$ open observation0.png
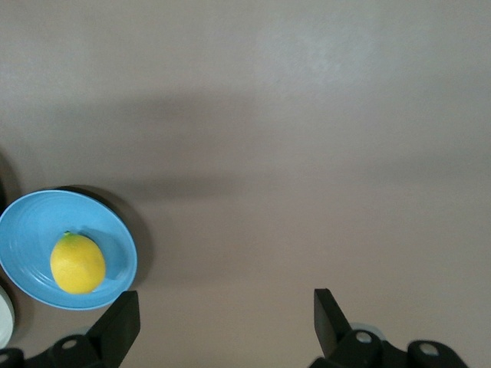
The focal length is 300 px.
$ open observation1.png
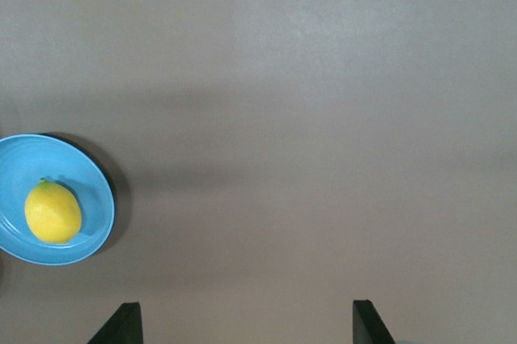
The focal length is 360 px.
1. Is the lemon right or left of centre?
Left.
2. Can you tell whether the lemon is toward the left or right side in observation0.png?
Left.
